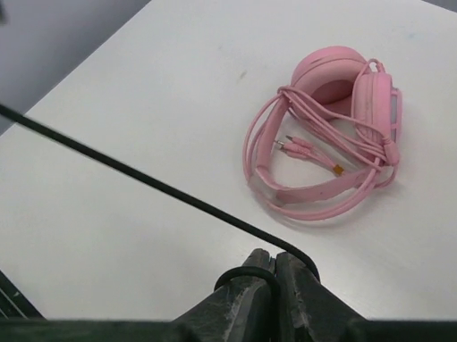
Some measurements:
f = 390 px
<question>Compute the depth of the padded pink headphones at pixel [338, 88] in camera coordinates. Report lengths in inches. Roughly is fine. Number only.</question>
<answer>19</answer>
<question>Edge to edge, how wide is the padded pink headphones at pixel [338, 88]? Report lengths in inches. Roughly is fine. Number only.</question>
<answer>8</answer>
